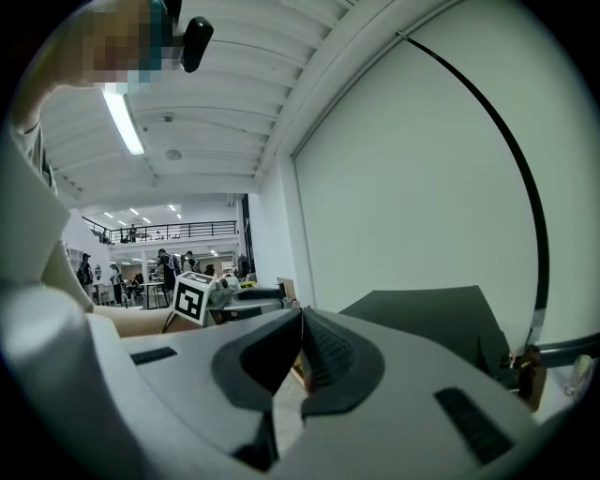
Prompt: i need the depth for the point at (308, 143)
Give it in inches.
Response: About 58.3 inches.

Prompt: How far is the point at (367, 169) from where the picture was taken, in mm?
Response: About 900 millimetres.

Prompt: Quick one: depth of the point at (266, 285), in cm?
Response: About 270.7 centimetres.

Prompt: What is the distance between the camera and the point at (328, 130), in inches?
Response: About 46.6 inches.

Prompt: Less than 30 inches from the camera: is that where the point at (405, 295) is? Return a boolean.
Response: True

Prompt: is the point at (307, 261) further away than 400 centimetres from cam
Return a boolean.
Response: False

